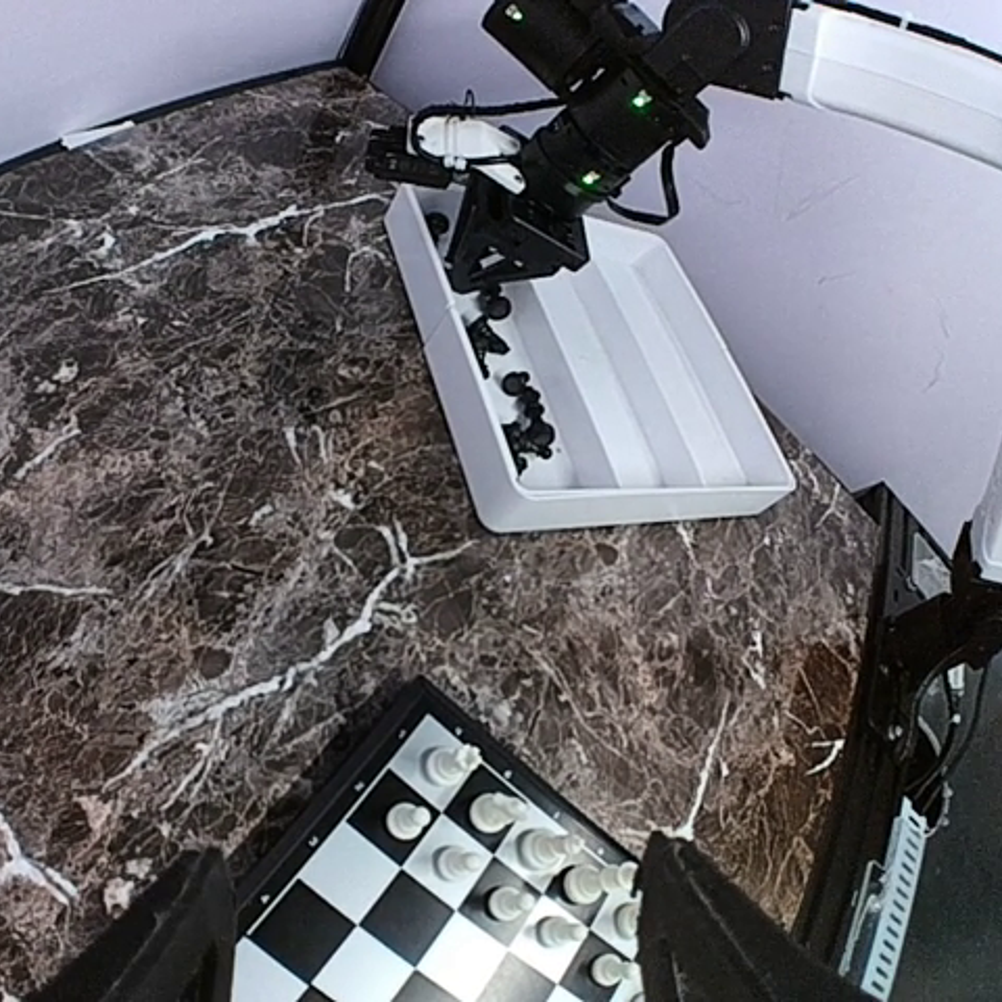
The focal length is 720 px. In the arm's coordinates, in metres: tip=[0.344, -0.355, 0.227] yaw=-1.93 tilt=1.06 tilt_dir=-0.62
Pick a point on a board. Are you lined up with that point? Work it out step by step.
Board: at (347, 913)
Going straight down, the gripper lands at: (224, 902)
Gap right in the image ≈ 0.048 m
Gap up in the image ≈ -0.001 m
Image right, in the arm's axes = (cos(yaw), sin(yaw)) = (cos(-1.93), sin(-1.93)) = (-0.352, -0.936)
Image up, in the arm's axes = (-sin(yaw), cos(yaw)) = (0.936, -0.352)
Move = gap right × image right + gap up × image up = 0.048 × (-0.352, -0.936) + (-0.001) × (0.936, -0.352) = (-0.018, -0.045) m
Target = tip + move = (0.344, -0.355) + (-0.018, -0.045) = (0.326, -0.400) m
Distance to move = √((-0.018)² + (-0.045)²) = 0.048 m
Lined up (within 0.02 m)? 0.048 ≥ 0.02, so no
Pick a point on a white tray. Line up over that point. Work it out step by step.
White tray: at (658, 422)
Going straight down, the gripper lands at: (224, 902)
Gap right in the image ≈ 0.257 m
Gap up in the image ≈ 0.305 m
Image right, in the arm's axes = (cos(yaw), sin(yaw)) = (cos(-1.93), sin(-1.93)) = (-0.352, -0.936)
Image up, in the arm's axes = (-sin(yaw), cos(yaw)) = (0.936, -0.352)
Move = gap right × image right + gap up × image up = 0.257 × (-0.352, -0.936) + 0.305 × (0.936, -0.352) = (0.195, -0.348) m
Target = tip + move = (0.344, -0.355) + (0.195, -0.348) = (0.539, -0.703) m
Distance to move = √(0.195² + (-0.348)²) = 0.399 m
Lined up before the move (within 0.02 m)? 0.399 ≥ 0.02, so no
